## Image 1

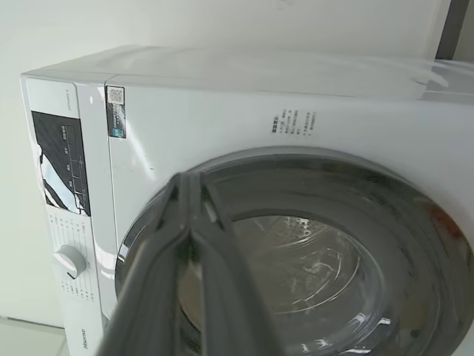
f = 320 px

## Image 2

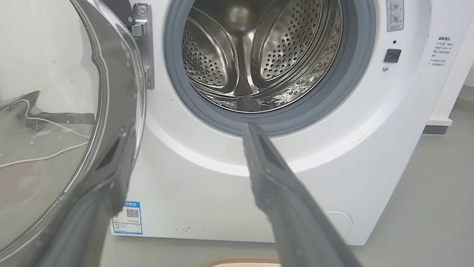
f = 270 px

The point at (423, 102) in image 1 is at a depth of 387 millimeters.
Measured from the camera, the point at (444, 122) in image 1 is 394 millimeters away.
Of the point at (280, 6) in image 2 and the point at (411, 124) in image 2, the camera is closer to the point at (411, 124) in image 2.
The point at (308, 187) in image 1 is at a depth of 390 millimeters.
